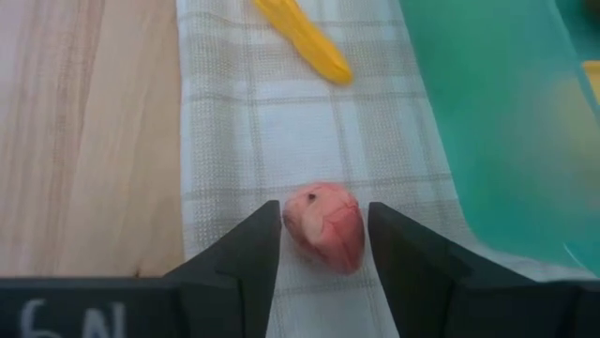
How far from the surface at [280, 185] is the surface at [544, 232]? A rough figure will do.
Roughly 3 in
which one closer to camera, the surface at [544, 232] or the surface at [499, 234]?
The surface at [544, 232]
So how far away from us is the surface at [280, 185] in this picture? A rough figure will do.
Roughly 5 in
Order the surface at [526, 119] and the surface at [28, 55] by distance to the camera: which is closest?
The surface at [526, 119]
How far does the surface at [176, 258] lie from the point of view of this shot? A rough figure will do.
Roughly 5 in
